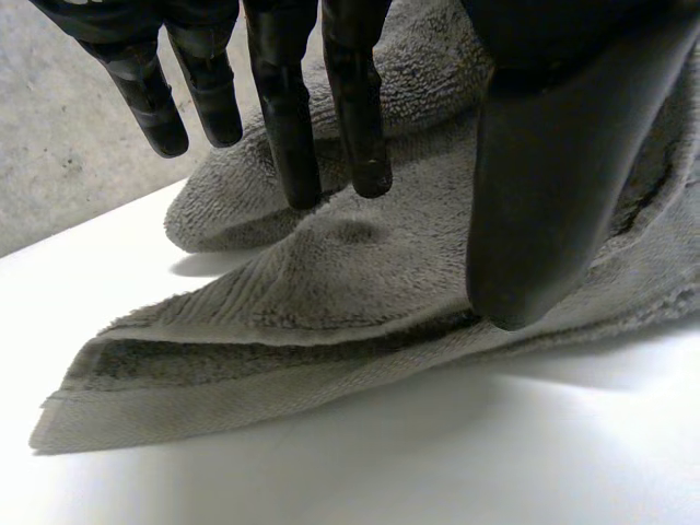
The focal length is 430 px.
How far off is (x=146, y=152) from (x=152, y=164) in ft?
0.065

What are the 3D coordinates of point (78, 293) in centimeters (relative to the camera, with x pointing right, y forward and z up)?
(-21.7, 33.9, -2.2)

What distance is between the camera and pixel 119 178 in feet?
2.016

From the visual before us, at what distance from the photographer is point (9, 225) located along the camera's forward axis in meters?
0.509

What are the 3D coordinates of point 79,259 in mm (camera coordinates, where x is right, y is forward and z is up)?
(-270, 423, 6)

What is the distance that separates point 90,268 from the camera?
39.0 centimetres

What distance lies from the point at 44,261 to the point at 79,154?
0.643 feet

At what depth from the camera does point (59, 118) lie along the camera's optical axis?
0.550 m

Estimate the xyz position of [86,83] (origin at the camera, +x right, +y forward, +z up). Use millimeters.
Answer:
(-356, 574, 247)

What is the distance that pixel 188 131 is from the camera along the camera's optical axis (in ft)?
2.293

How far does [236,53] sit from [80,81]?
0.956 ft

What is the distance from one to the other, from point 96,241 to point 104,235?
19mm

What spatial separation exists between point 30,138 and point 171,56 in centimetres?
25.3

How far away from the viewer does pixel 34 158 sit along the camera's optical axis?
1.732ft

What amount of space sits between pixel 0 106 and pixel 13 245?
16.3 centimetres

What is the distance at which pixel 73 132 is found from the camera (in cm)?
56.4

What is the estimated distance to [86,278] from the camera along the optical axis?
0.367 meters

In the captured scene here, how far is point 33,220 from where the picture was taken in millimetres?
530
